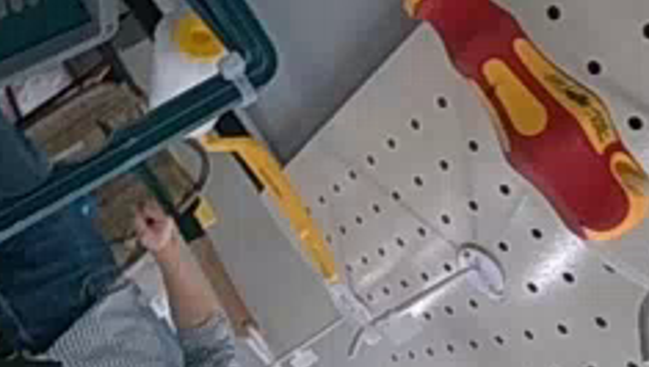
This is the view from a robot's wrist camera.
Q1. Looking at this photo, is the surface at (379, 20) or the surface at (109, 161) farther from where the picture was taken?
A1. surface at (379, 20)

Q2. How far back is the surface at (385, 293) relative to the surface at (562, 274), as seen by the camera (inches)? Leave out the unit.
A2. 6.1

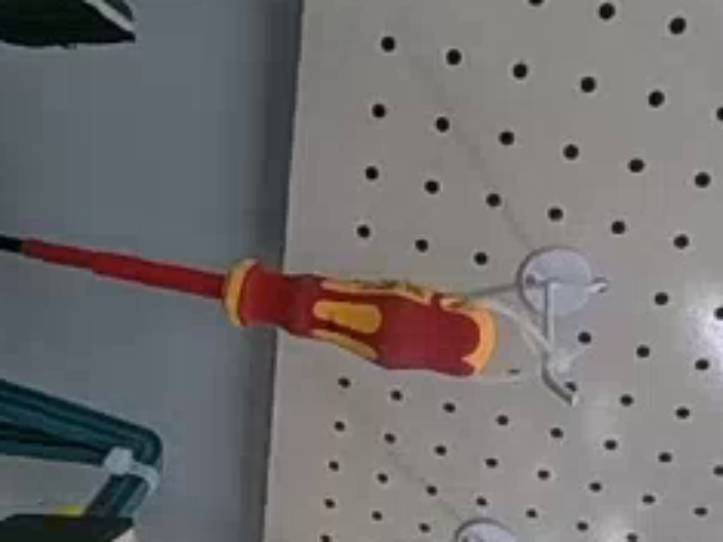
Q3. Looking at this photo, is the surface at (392, 47) or the surface at (235, 241) farther from where the picture was taken?
A3. surface at (235, 241)

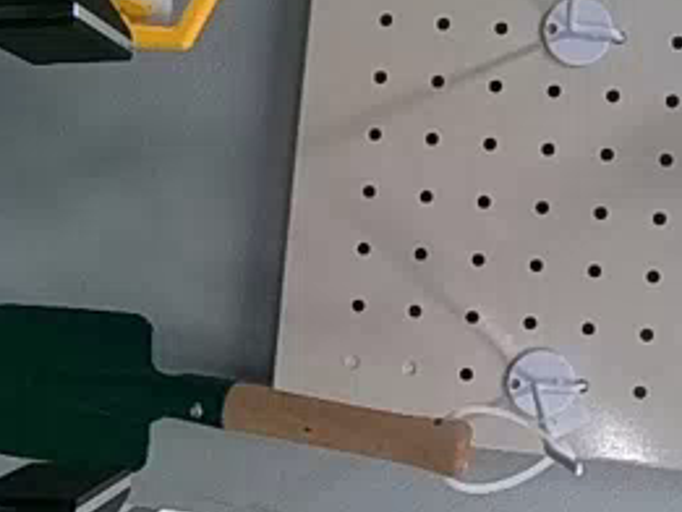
Q4. Looking at this photo, is the surface at (150, 16) or the surface at (382, 304) farther from where the picture was taken?
A4. surface at (382, 304)

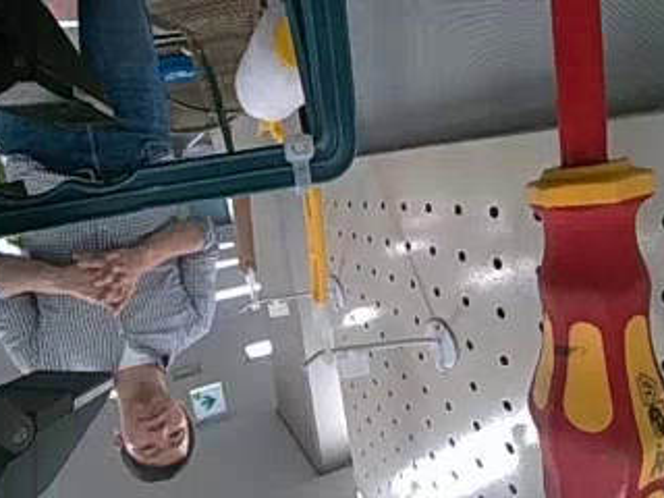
Q5. Looking at this photo, is the surface at (208, 455) or the surface at (660, 158) farther from where the picture was taken?
A5. surface at (208, 455)

